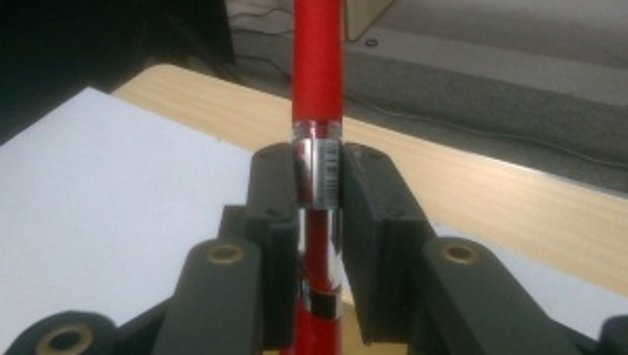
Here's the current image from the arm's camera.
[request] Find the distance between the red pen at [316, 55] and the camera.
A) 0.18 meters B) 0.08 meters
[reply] B)
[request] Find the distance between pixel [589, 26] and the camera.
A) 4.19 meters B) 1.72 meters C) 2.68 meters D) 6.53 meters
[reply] B)
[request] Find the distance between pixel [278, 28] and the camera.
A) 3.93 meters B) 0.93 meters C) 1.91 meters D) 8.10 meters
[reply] C)
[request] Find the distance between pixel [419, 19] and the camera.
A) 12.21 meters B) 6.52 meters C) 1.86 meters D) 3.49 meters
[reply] C)
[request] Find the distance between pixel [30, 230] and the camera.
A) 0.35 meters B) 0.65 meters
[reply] A)
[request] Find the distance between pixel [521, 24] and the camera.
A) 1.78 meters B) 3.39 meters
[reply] A)
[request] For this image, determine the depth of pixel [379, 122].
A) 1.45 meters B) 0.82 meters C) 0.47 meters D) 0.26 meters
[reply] A)
